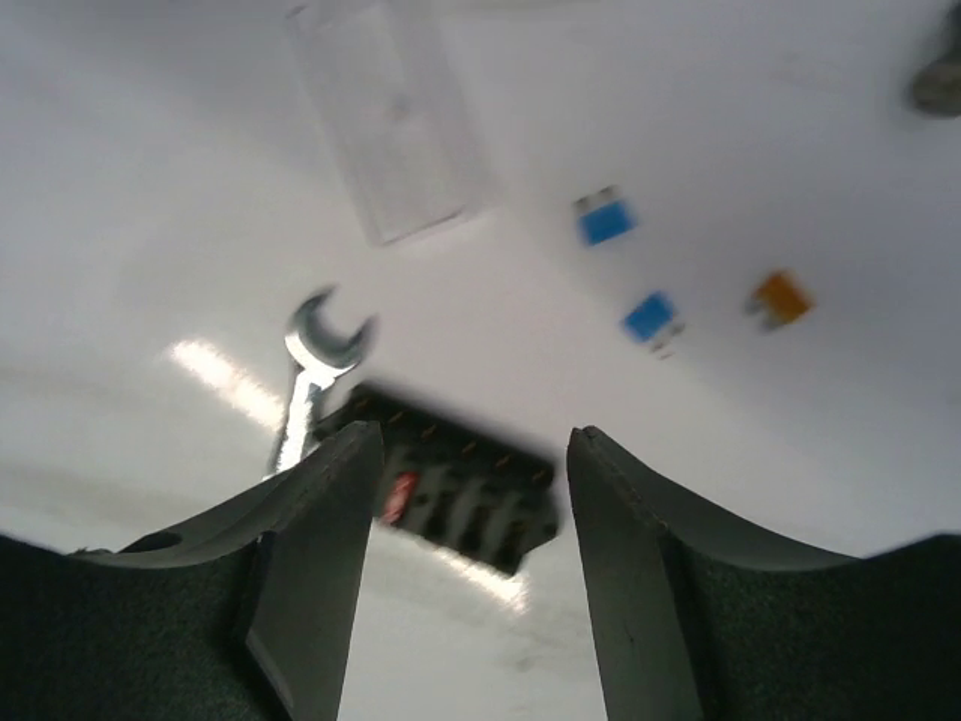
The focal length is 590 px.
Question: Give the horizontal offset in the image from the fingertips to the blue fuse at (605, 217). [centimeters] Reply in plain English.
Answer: About 5.3 cm right.

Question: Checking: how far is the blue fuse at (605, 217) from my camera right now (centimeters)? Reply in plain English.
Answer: Estimated at 23.3 cm.

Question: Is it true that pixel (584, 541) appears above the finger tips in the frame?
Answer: No.

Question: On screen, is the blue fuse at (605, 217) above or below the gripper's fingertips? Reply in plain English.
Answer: The blue fuse at (605, 217) appears above the gripper's fingertips in the photo.

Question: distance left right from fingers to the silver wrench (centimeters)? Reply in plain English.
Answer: Approximately 6.5 cm left.

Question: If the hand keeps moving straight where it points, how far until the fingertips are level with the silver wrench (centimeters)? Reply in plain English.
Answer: About 8.6 cm along the axis.

